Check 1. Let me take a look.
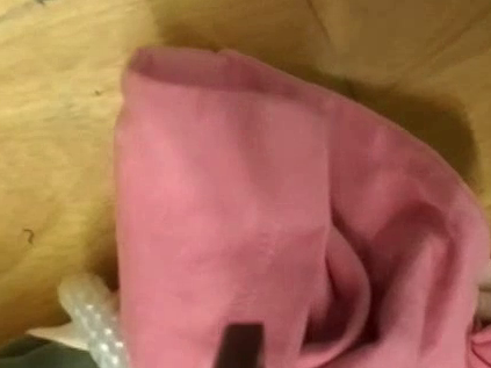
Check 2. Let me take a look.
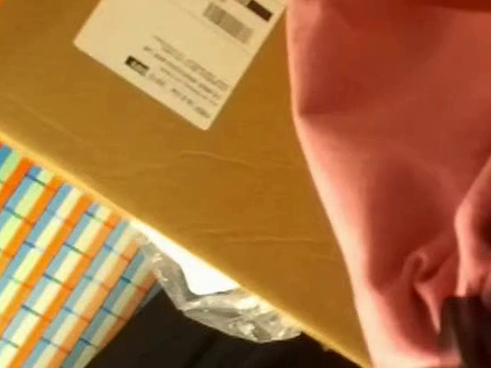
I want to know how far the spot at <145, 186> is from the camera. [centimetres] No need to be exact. 56 cm
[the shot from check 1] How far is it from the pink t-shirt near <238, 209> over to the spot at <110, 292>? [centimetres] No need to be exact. 7 cm
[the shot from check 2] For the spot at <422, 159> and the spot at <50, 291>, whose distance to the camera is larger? The spot at <50, 291>
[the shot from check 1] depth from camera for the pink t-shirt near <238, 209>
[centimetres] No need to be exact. 23 cm
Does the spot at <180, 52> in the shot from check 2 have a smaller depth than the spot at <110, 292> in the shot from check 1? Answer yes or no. No
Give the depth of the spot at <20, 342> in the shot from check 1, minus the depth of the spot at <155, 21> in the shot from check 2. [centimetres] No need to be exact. -30 cm
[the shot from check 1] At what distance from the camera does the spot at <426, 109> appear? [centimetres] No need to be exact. 28 cm
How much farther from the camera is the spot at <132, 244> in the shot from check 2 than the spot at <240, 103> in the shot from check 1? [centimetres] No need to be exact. 87 cm
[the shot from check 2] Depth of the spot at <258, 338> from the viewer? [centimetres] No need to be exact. 79 cm
